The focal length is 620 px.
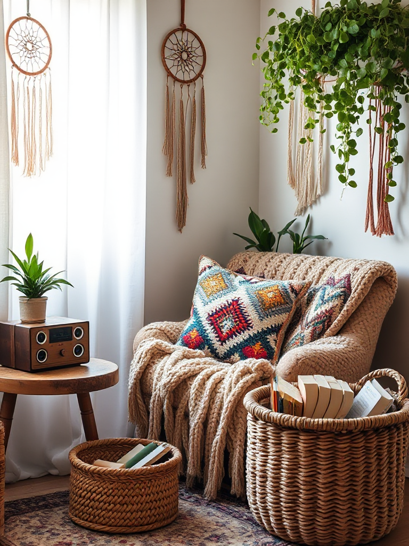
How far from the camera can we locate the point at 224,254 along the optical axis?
3.06 metres

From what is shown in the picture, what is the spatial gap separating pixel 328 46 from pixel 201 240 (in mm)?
1069

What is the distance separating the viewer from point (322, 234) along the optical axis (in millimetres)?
2760

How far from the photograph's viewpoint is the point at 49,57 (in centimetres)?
238

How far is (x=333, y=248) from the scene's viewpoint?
2709 mm

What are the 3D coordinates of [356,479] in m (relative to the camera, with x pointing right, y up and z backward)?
(0.39, -0.53, -1.60)

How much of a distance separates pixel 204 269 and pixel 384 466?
1.16 metres

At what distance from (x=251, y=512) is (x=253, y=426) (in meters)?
0.30

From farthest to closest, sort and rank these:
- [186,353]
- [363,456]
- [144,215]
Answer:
1. [144,215]
2. [186,353]
3. [363,456]

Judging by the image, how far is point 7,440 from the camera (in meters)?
1.99

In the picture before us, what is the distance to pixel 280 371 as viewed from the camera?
6.31 feet

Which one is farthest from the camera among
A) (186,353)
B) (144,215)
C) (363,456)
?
(144,215)

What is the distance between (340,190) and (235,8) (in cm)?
110

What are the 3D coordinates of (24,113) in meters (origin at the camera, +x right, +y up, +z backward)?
(-0.68, 0.60, -2.32)

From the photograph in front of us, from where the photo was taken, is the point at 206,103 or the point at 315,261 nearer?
the point at 315,261

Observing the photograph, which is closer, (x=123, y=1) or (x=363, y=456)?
(x=363, y=456)

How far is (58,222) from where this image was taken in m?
2.43

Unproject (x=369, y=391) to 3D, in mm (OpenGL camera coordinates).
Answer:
(466, -334, -1741)

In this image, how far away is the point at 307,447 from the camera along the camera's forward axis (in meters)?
1.61

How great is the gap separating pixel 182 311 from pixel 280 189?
29.8 inches

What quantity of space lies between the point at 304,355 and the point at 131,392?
2.26 feet

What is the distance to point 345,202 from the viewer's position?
2.63 meters

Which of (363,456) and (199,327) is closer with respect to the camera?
(363,456)
